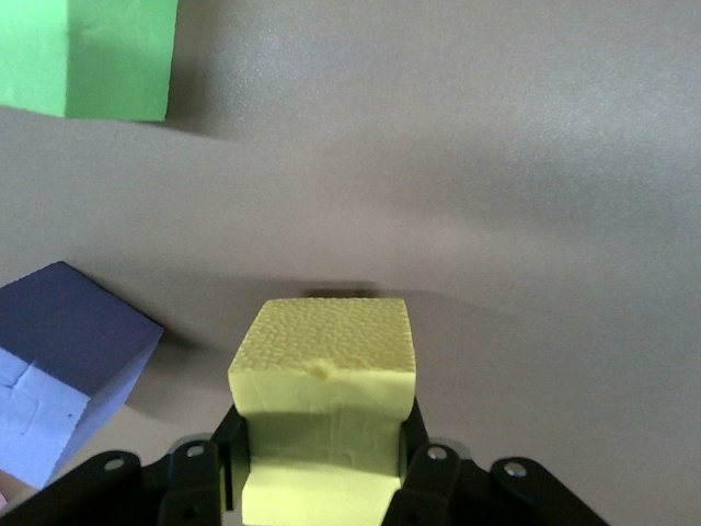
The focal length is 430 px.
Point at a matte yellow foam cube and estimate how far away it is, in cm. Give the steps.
Position in the image: (322, 372)
Endpoints: (239, 412), (410, 412)
Size in pixels = 410 - 239 = 171 px
Physical size ≈ 5.5 cm
Depth = focal length * physical size / size in pixels = 430 * 5.5 / 171 = 13.8 cm
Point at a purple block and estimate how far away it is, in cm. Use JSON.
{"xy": [77, 347], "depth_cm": 17.6}
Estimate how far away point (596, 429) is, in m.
0.221
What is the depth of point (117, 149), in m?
0.189
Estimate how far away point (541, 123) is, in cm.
17.3
